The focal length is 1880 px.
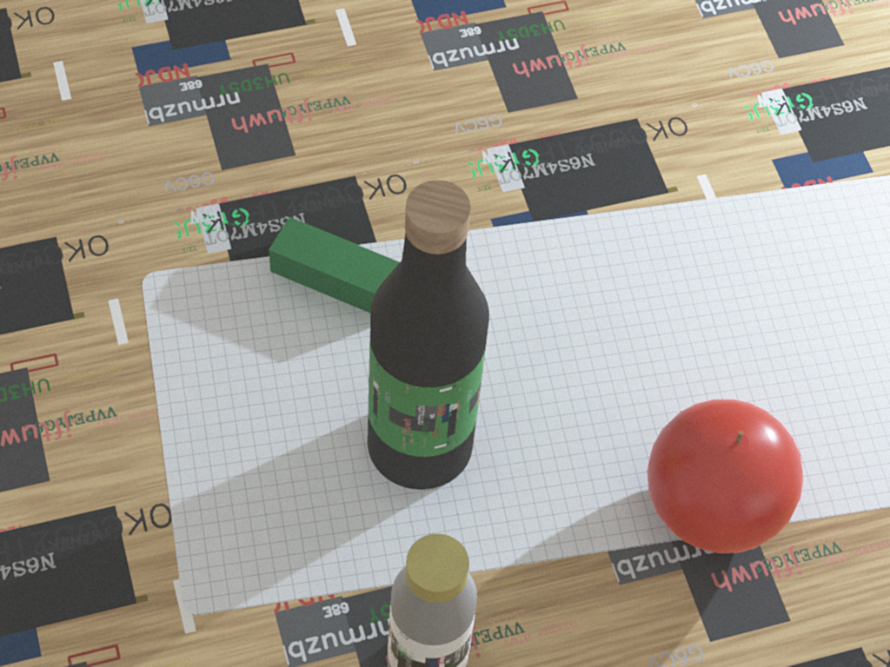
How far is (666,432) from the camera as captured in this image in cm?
100.7

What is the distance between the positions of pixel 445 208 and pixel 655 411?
0.877 feet

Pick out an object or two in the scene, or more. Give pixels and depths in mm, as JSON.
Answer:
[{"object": "bottle", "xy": [427, 346], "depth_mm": 921}]

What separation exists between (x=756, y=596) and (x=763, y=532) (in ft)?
0.163

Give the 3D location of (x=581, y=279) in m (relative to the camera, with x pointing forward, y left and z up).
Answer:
(1.125, -0.082, 0.033)

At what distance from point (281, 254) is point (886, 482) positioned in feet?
1.217

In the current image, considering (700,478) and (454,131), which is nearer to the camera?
(700,478)

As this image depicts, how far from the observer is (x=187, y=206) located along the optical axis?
1.139m

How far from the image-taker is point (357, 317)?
43.43 inches

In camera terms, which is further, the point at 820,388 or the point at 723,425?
the point at 820,388

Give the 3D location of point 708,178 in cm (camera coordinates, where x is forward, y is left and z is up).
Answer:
(116.8, -16.4, 9.7)

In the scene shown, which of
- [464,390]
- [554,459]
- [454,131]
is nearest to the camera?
[464,390]

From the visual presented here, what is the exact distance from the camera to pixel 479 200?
1152 millimetres

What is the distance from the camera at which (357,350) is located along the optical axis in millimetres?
1091

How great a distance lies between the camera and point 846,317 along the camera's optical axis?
1119 millimetres

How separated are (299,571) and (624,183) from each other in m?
0.327

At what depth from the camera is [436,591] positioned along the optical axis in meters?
0.878

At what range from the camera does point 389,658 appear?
973 millimetres
